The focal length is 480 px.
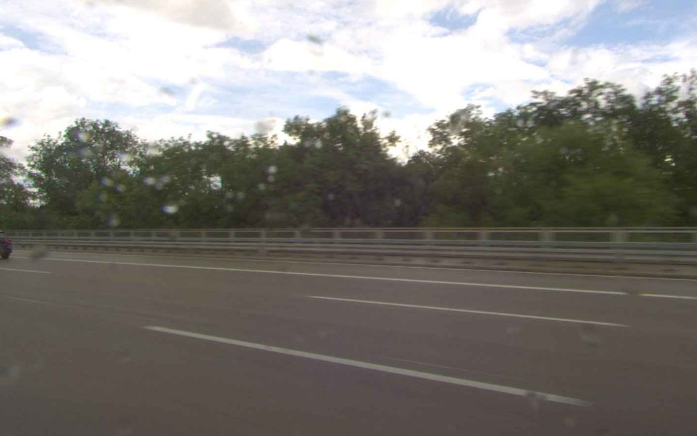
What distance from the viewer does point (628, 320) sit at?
7.53 m

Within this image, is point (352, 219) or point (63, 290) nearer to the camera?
point (63, 290)

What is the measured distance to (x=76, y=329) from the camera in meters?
7.69

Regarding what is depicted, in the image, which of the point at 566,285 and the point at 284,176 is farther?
the point at 284,176

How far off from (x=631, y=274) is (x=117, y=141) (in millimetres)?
82970

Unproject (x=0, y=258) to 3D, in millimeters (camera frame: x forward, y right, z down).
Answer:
(25103, -17173, 1951)

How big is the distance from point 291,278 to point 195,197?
18.4 m

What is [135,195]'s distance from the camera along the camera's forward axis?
4225cm

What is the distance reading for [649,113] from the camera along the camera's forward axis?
108ft

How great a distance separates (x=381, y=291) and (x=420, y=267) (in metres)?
6.81

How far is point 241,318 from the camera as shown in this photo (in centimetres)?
813

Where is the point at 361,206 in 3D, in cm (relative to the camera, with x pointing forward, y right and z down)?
(3615, 106, -84)

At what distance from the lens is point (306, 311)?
872 cm

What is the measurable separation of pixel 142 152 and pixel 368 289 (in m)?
56.4

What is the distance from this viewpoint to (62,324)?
7895 mm

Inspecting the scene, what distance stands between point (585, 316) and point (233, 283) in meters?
8.86

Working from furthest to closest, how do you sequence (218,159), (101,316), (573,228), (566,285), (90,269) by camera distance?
(218,159)
(573,228)
(90,269)
(566,285)
(101,316)

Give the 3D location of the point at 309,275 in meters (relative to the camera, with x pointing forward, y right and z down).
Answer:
(15.17, -1.21, 1.73)

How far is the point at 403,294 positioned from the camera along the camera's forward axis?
35.5 feet

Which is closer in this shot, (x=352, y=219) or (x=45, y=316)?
(x=45, y=316)

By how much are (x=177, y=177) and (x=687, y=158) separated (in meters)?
45.6

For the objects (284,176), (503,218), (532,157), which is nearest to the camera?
(532,157)

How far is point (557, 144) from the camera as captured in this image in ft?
80.6
